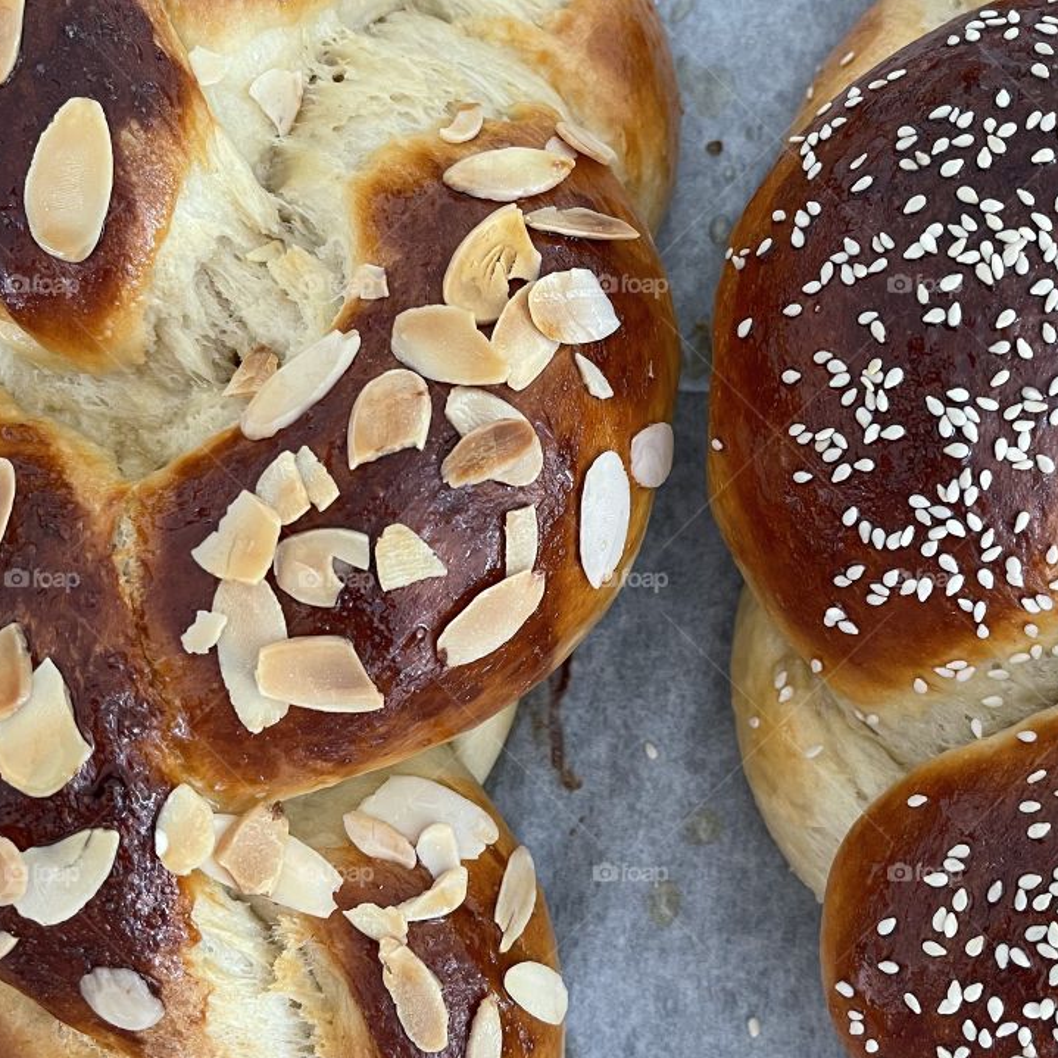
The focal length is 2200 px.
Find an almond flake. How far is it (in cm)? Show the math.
Position in the image: (71, 181)
Edges: (62, 259), (83, 96)
Apparent size = √((83 - 62)² + (259 - 96)²) = 164 px
Real size ≈ 2.1 cm
Distance = focal length · real size / apparent size = 2200 · 2.1 / 164 = 28.2 cm
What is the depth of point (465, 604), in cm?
28.4
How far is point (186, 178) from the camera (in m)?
0.285
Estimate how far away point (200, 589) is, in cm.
27.8
